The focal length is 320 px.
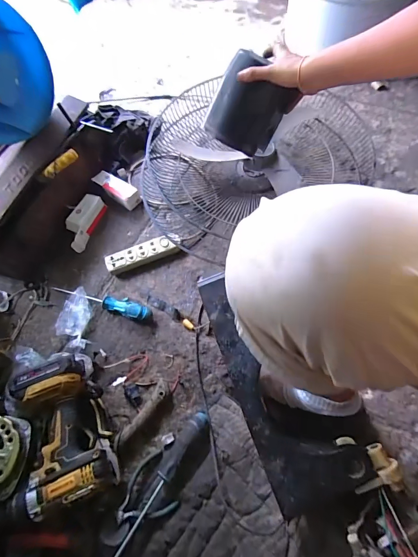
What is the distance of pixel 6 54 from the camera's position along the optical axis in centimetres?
65.0

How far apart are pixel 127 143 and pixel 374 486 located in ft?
2.946

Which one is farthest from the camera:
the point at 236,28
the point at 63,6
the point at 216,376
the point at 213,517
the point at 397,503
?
the point at 63,6

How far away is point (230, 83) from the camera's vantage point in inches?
21.49

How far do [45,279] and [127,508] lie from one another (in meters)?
0.503

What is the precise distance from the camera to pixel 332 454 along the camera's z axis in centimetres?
46.9

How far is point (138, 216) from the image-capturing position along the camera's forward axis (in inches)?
31.49

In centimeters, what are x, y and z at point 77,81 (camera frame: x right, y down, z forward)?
(-71.5, -107.3, 161.4)

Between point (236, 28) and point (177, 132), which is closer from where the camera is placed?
point (177, 132)

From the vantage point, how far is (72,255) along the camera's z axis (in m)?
0.753

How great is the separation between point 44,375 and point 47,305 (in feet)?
0.699

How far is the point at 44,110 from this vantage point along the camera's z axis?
2.394 ft

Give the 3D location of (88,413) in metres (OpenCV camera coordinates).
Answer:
(-0.221, 0.242, 0.585)

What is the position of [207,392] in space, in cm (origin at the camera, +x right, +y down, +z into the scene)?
(-0.6, 20.9, 60.6)

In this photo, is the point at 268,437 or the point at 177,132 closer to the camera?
the point at 268,437

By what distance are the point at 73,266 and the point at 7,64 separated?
0.478 metres

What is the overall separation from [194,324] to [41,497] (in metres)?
0.364

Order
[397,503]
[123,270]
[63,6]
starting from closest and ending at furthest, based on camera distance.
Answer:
[397,503]
[123,270]
[63,6]

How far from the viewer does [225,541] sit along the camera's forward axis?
50.5 cm

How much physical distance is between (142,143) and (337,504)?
89.5 centimetres

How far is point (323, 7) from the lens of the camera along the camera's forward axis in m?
0.859

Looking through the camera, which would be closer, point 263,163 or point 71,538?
point 71,538

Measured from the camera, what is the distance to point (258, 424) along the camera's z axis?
1.551ft
